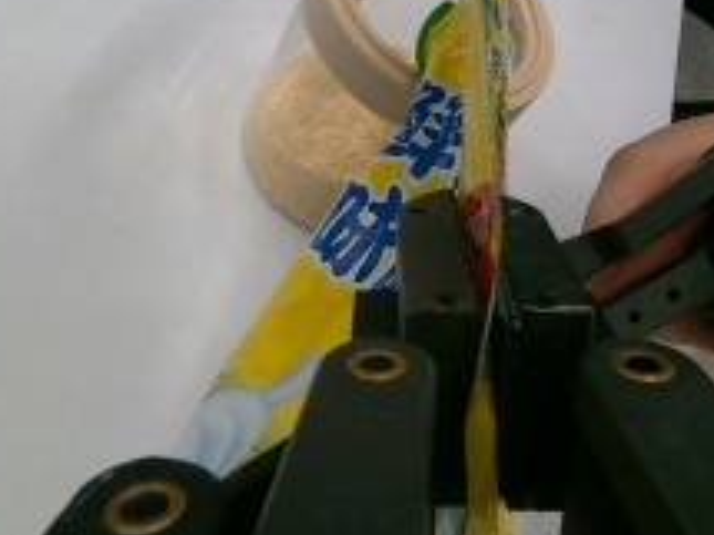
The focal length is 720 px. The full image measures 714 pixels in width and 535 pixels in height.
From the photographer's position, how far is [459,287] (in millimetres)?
87

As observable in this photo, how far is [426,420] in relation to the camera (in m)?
0.066

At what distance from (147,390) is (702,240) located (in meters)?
0.166

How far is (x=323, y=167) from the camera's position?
0.244 m

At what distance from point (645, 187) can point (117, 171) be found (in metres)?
0.174

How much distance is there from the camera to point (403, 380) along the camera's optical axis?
0.236 ft

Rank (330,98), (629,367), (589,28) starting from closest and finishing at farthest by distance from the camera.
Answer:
(629,367) → (330,98) → (589,28)

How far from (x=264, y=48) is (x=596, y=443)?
262 millimetres

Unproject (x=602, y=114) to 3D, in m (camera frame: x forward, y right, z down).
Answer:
(0.367, 0.128, -0.080)

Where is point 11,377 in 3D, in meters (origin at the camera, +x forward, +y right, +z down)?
(0.217, -0.101, 0.032)

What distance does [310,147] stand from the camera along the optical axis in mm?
247

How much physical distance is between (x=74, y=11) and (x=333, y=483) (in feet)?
0.861

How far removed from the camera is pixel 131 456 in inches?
8.72

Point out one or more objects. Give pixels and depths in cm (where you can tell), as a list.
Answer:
- jar (386, 94): 20.0 cm
- yellow film (483, 257)

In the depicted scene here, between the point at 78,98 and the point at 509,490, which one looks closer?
the point at 509,490

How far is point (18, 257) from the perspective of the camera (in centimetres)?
23.1

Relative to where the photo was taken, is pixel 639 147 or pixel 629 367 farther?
pixel 639 147

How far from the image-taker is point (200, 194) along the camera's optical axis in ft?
0.862
